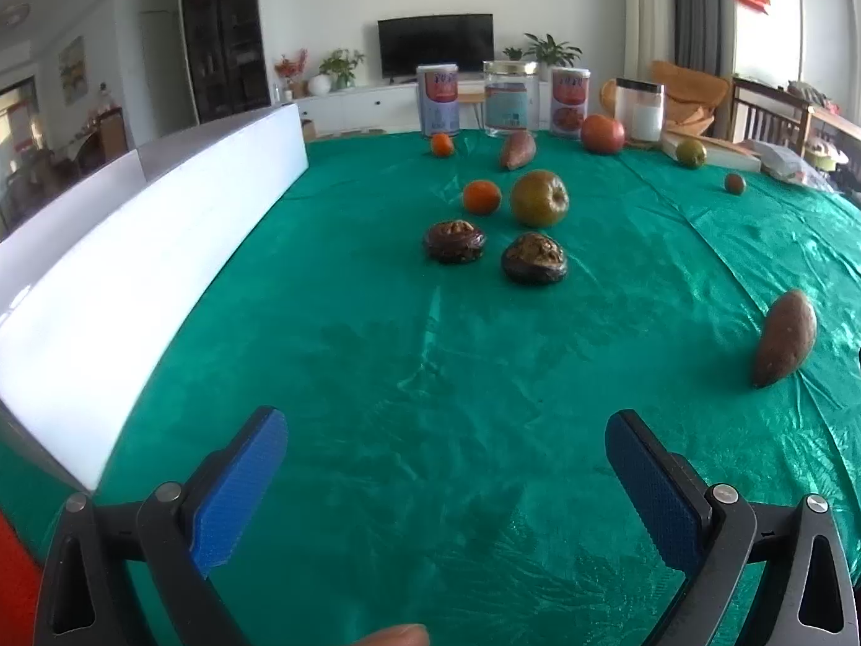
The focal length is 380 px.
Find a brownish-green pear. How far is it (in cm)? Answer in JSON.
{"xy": [539, 198], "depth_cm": 29.0}
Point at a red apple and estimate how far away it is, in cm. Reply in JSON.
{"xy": [601, 134], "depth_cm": 47.9}
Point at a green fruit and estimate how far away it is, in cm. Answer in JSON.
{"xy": [691, 152], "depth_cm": 45.6}
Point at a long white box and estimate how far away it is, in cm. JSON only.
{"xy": [139, 263], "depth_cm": 18.5}
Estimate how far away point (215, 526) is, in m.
0.060
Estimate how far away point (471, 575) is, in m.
0.111
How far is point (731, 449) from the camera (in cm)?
13.5
